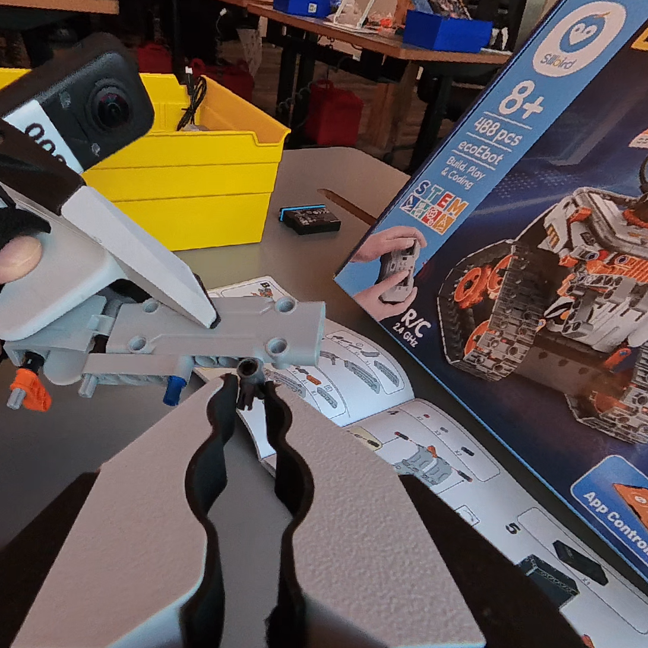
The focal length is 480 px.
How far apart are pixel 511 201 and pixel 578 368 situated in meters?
0.114

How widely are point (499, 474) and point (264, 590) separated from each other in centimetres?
15.5

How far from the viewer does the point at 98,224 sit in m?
0.159

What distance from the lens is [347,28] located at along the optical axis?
2.397 m

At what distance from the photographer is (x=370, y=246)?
14.82 inches

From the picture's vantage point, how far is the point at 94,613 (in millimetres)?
58

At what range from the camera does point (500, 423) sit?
0.875ft

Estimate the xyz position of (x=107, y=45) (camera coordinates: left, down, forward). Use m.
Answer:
(0.103, -0.127, 0.243)

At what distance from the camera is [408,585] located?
0.068m

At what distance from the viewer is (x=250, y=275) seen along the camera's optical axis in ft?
1.444

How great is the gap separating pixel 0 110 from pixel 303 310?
18.1cm

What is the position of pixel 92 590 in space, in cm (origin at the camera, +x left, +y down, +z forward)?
(3.4, 3.9, 6.1)

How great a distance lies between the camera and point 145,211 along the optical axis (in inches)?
16.32

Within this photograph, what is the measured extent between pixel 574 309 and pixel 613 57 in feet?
0.488

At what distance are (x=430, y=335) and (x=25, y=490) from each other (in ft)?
0.817

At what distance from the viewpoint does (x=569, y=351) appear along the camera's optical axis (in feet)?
0.863

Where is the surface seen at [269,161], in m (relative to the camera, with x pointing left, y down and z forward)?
(0.051, -0.135, 0.447)

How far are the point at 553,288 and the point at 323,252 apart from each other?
0.258 metres
